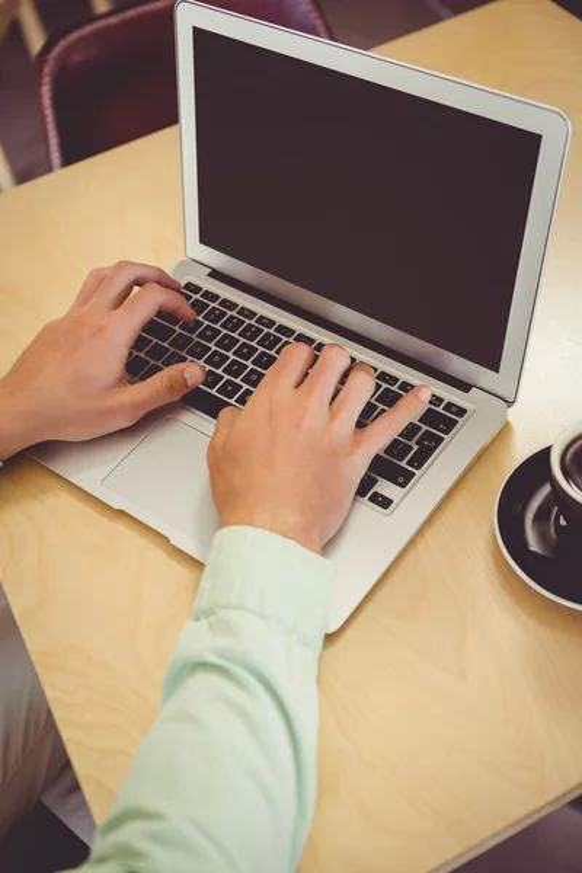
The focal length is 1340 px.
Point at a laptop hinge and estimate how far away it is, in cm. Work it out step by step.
Location: (339, 331)
Opposite edges: (208, 272), (470, 389)
Span in the image = sqrt((470 - 208)**2 + (389 - 272)**2) = 287 px
True span ~ 22.1 cm
Depth = focal length * true span / span in the image = 1340 * 22.1 / 287 = 103.2 cm
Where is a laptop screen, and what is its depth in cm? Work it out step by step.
Location: (363, 194)
Opposite edges: (197, 98), (514, 281)
Span in the image = sqrt((514 - 197)**2 + (281 - 98)**2) = 366 px
True span ~ 27.6 cm
Depth = focal length * true span / span in the image = 1340 * 27.6 / 366 = 101.0 cm
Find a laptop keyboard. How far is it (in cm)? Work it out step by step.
Location: (252, 358)
Opposite edges: (153, 320), (438, 451)
Span in the image = sqrt((438 - 153)**2 + (451 - 320)**2) = 314 px
True span ~ 25.0 cm
Depth = focal length * true span / span in the image = 1340 * 25.0 / 314 = 106.7 cm
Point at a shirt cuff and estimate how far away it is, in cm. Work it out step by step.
Location: (268, 582)
Opposite edges: (208, 559), (329, 606)
Span in the image = sqrt((329 - 208)**2 + (606 - 559)**2) = 130 px
True span ~ 8.6 cm
Depth = focal length * true span / span in the image = 1340 * 8.6 / 130 = 88.6 cm
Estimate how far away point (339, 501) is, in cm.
94.0
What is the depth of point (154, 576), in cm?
96.5
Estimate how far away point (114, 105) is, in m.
1.38
